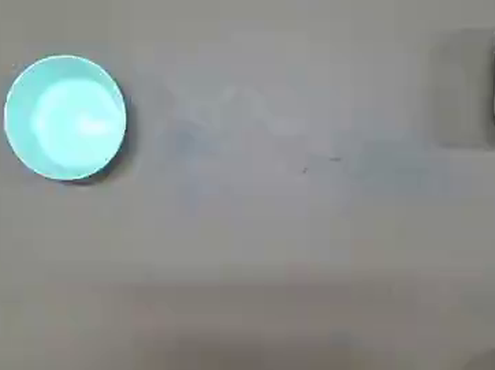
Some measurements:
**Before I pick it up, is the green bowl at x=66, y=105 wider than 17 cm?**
no

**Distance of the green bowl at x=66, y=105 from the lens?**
Around 0.544 m.

